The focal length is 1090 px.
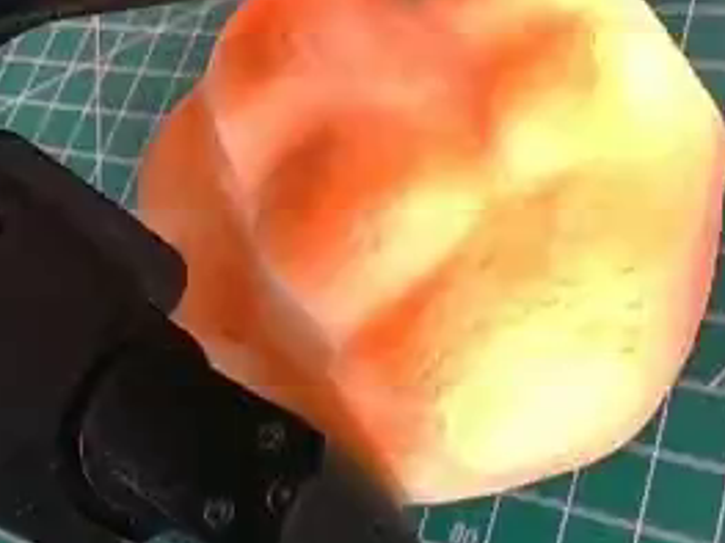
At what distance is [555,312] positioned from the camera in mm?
108

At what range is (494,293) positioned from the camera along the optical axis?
0.354 feet

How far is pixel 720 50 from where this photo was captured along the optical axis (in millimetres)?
158

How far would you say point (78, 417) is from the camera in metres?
0.089

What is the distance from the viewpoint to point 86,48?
222 millimetres

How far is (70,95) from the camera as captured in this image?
21.9cm

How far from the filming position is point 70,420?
0.292 ft

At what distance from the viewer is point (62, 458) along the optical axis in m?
0.089
